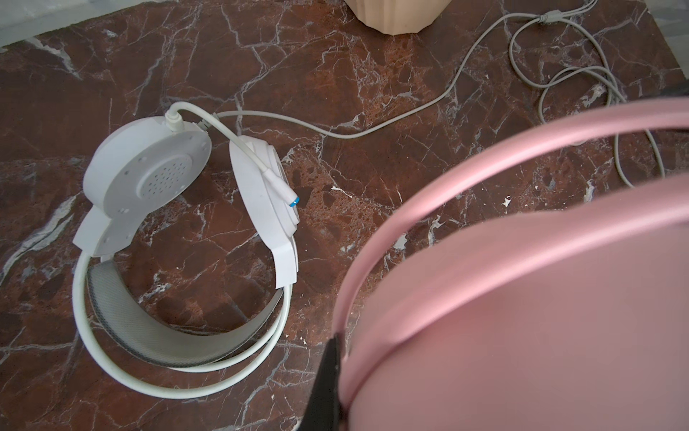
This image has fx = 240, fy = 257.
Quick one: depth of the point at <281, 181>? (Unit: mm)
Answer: 172
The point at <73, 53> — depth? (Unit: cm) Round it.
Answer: 26
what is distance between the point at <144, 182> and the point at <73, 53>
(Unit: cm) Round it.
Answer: 21
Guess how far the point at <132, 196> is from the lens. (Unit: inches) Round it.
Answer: 8
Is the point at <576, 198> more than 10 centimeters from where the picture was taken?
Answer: Yes.
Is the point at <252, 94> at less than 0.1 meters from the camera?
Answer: No.
